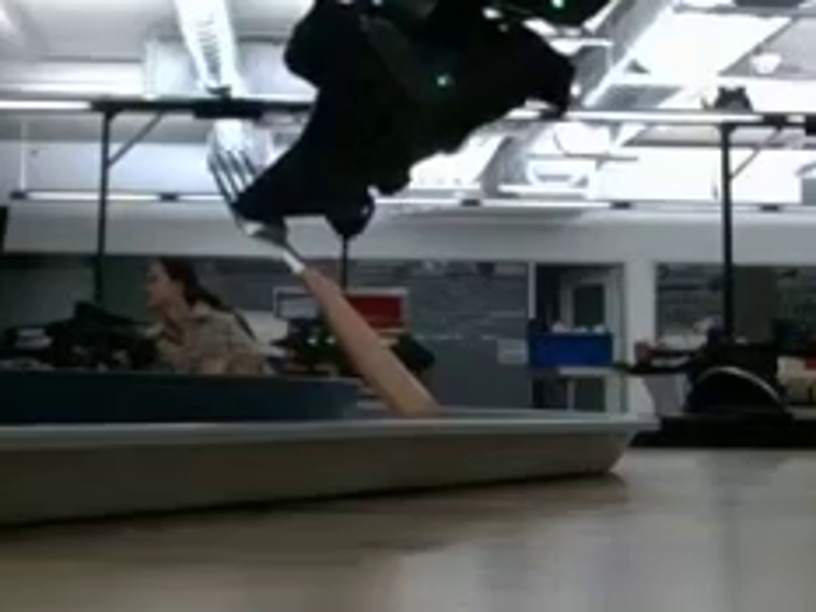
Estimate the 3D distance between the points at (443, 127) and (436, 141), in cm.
0.9
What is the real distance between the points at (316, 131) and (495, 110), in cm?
11.5
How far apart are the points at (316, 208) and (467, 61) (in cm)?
12.3
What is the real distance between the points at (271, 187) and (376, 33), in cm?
10.6
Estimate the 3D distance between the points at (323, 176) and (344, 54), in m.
0.069
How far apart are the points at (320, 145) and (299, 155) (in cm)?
1.4
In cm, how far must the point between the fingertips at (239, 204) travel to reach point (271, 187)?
2.0
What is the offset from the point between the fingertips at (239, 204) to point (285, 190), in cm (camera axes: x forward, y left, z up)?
-0.4, -2.5, 0.7
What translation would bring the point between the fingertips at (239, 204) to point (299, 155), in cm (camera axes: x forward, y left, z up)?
0.2, -3.3, 2.7
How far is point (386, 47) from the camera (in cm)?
57.8
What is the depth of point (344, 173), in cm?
63.0
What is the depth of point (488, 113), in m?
0.676
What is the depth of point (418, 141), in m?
0.643
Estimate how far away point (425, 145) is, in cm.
65.6
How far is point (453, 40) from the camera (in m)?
0.676
